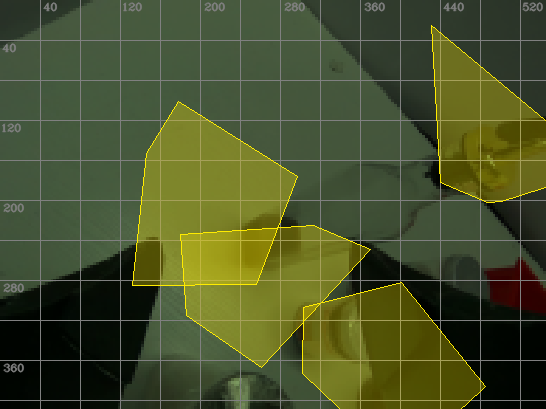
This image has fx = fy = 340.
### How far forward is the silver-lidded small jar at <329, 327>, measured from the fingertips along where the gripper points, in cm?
3.6

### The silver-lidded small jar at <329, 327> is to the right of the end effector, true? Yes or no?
yes

